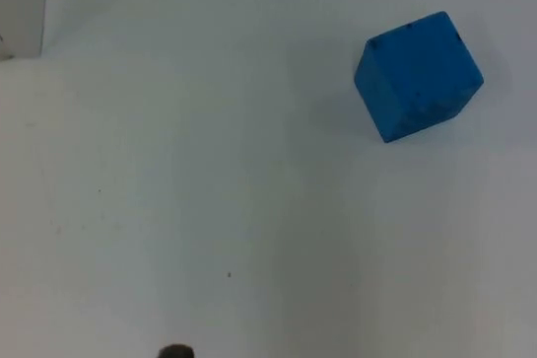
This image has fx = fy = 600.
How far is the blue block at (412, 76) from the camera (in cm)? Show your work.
Real size ~ 6.8 cm
Edges: (363, 102), (468, 49)
Apparent size = sqrt((468 - 363)**2 + (102 - 49)**2) = 118 px
Distance from the camera = focal length * real size / apparent size = 600 * 6.8 / 118 = 34.6 cm
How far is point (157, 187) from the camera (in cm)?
38.7
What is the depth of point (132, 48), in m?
0.41
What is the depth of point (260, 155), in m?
0.39
